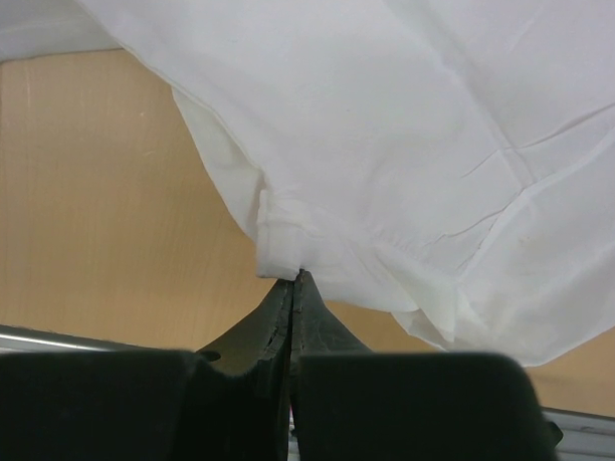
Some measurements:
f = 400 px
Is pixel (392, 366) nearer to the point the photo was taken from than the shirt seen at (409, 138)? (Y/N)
Y.
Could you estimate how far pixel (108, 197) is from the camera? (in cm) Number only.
19.1
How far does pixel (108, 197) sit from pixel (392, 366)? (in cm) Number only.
19.1
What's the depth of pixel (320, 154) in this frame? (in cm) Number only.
18.3
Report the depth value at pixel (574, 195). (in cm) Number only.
21.5
